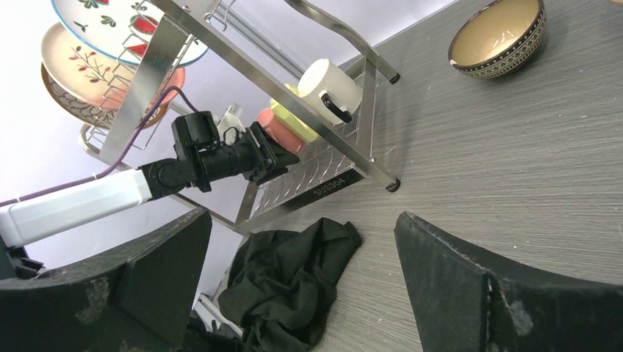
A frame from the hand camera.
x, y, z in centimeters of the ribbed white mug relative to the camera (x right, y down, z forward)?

(3.1, -17.2, 55.2)

